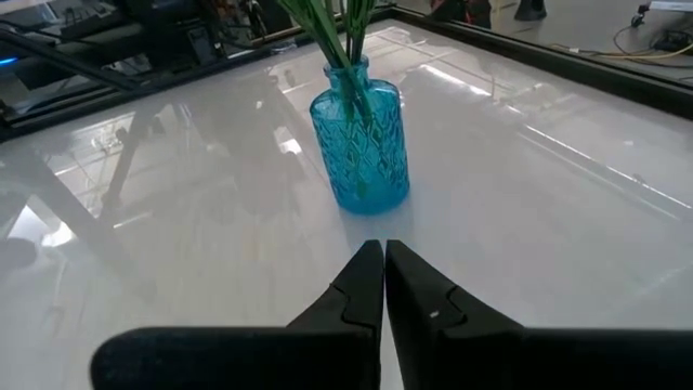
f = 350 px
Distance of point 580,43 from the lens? 95.5 in
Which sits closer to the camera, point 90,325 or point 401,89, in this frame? point 90,325
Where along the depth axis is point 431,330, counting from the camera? 2.4 in
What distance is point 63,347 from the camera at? 9.1 in
